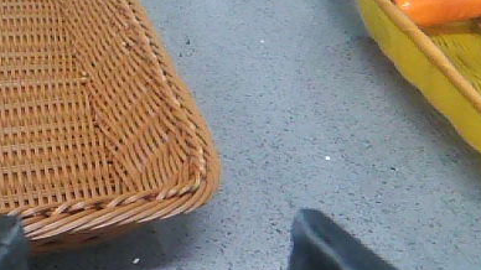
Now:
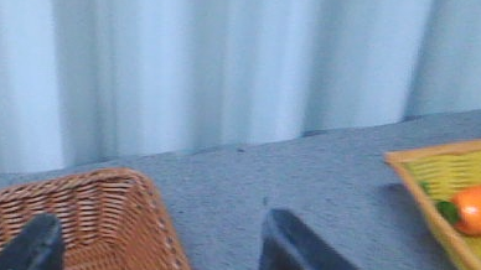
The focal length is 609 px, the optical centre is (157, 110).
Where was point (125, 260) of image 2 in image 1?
[64, 5]
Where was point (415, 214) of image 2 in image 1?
[350, 18]
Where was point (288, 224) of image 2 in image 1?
on the gripper
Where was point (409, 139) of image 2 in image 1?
out of view
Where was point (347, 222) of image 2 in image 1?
[286, 15]
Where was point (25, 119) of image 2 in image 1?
out of view
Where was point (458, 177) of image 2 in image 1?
out of view
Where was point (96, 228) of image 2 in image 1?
out of view
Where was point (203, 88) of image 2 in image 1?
out of view
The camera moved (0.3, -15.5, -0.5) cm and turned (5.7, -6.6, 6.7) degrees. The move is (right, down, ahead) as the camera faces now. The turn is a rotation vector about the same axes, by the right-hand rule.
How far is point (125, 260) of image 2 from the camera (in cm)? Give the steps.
Match in image 1: (64, 5)
Lens distortion: small
With the camera's turn undone = (64, 5) rotated by (-5.7, 6.6, -6.7) degrees = (128, 75)
Shift in y = 75 − 260 = -185 px
Pixels from centre = 75 − 110 = -35 px
Depth = (focal length × move down − pixels from centre × move ahead) ÷ shift = (609 × (-15.5) − (-35) × (-0.5)) ÷ (-185) = (-9439.5 − 17.5) ÷ (-185) = -9457 ÷ (-185) = 51.1 cm
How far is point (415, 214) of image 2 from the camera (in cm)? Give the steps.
Match in image 1: (350, 18)
Lens distortion: small
With the camera's turn undone = (350, 18) rotated by (-5.7, 6.6, -6.7) degrees = (418, 50)
Shift in y = 50 − 214 = -164 px
Pixels from centre = 50 − 110 = -60 px
Depth = (focal length × move down − pixels from centre × move ahead) ÷ shift = (609 × (-15.5) − (-60) × (-0.5)) ÷ (-164) = (-9439.5 − 30) ÷ (-164) = -9469.5 ÷ (-164) = 57.7 cm
